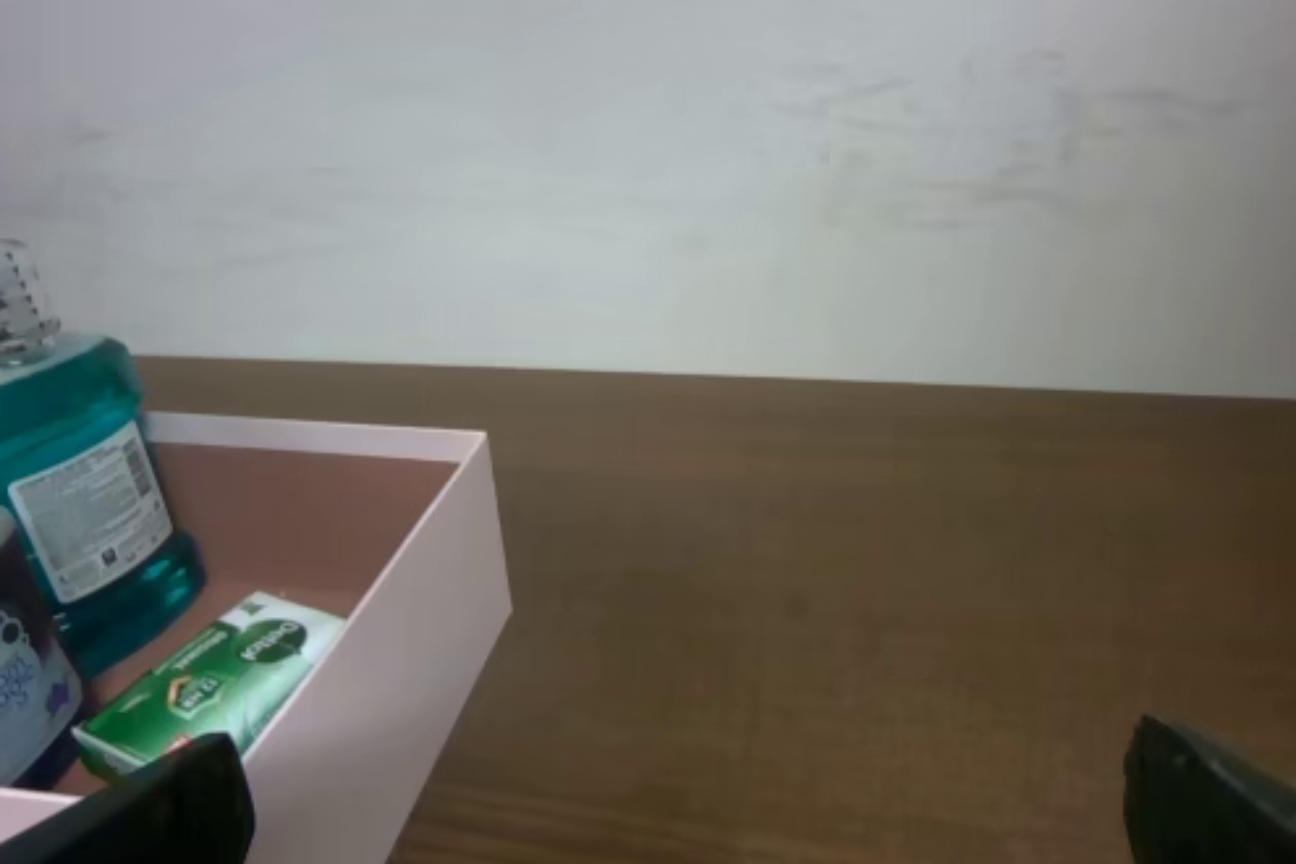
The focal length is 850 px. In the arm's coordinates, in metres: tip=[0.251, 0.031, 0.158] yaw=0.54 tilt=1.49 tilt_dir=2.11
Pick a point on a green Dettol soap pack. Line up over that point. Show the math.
Green Dettol soap pack: at (223, 684)
Spot straight below the gripper: below the image
Error right in the image ≈ -0.162 m
Error up in the image ≈ 0.167 m
Image right, in the arm's axes = (cos(yaw), sin(yaw)) = (cos(0.54), sin(0.54)) = (0.858, 0.514)
Image up, in the arm's axes = (-sin(yaw), cos(yaw)) = (-0.514, 0.858)
Move = error right × image right + error up × image up = -0.162 × (0.858, 0.514) + 0.167 × (-0.514, 0.858) = (-0.225, 0.060) m
New position = tip + move = (0.251, 0.031) + (-0.225, 0.060) = (0.026, 0.091) m
Distance to move = √((-0.225)² + 0.060²) = 0.233 m
Lined up already (within 0.02 m)? 0.233 ≥ 0.02, so no
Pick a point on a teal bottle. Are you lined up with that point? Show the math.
Teal bottle: at (24, 417)
Spot straight below the gripper: below the image
Error right in the image ≈ -0.236 m
Error up in the image ≈ 0.216 m
Image right, in the arm's axes = (cos(yaw), sin(yaw)) = (cos(0.54), sin(0.54)) = (0.858, 0.514)
Image up, in the arm's axes = (-sin(yaw), cos(yaw)) = (-0.514, 0.858)
Move = error right × image right + error up × image up = -0.236 × (0.858, 0.514) + 0.216 × (-0.514, 0.858) = (-0.314, 0.064) m
New position = tip + move = (0.251, 0.031) + (-0.314, 0.064) = (-0.063, 0.095) m
Distance to move = √((-0.314)² + 0.064²) = 0.320 m
Lined up (within 0.02 m)? 0.320 ≥ 0.02, so no
